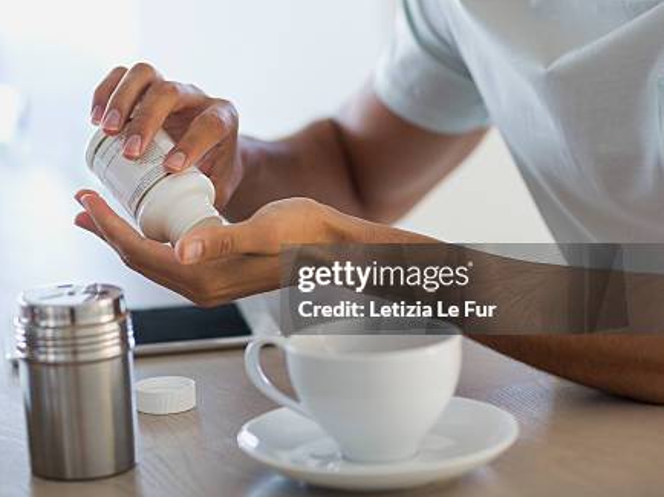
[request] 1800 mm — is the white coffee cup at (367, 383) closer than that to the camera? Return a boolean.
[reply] True
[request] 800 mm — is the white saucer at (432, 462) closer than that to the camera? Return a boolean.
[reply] False
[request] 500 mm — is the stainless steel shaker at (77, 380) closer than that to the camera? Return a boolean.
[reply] False
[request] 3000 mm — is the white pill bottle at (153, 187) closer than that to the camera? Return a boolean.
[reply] True
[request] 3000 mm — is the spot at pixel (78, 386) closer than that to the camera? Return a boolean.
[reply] True
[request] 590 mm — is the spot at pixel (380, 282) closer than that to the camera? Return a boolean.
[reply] False
